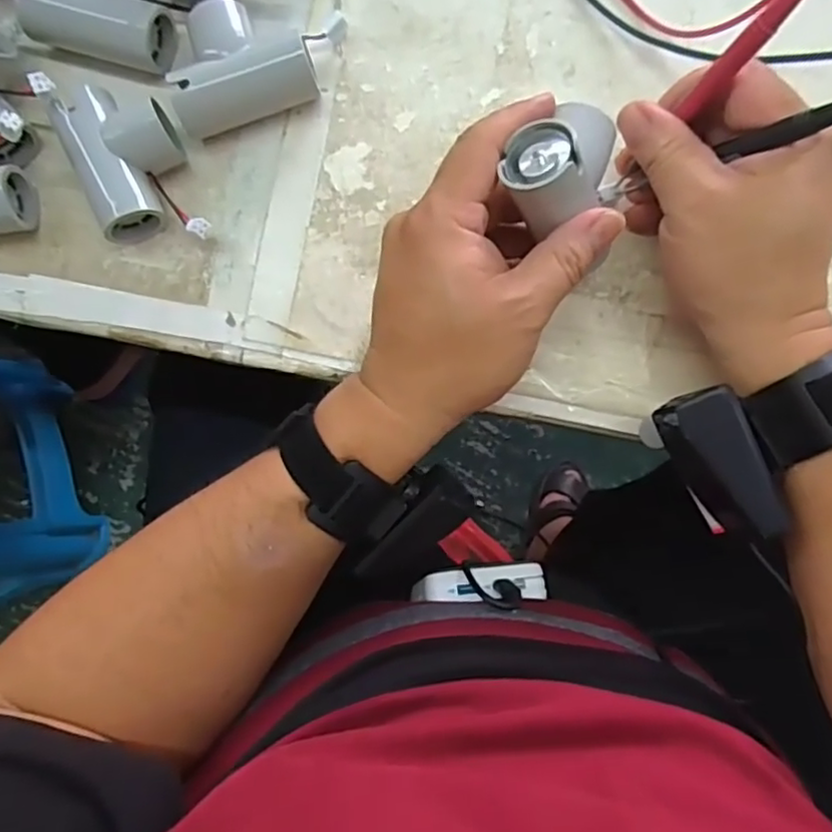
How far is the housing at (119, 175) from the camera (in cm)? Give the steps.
Edge pixels: (80, 85), (150, 236)
True size ≈ 8.7 cm
Size in pixels = √((150 - 80)² + (236 - 85)²) = 166 px
Focal length ≈ 650 px
Depth = focal length × true size / size in pixels = 650 × 8.7 / 166 = 34.1 cm
